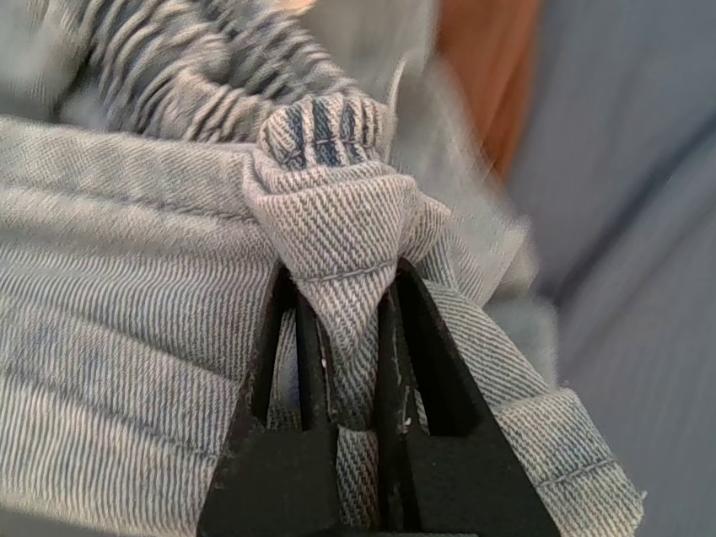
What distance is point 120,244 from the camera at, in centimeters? ~13 cm
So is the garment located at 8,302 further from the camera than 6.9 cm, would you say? Yes
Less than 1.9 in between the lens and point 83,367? No
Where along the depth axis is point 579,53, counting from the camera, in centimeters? ~20 cm
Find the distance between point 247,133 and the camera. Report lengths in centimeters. ~14 cm
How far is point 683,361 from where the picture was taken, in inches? ~8 in
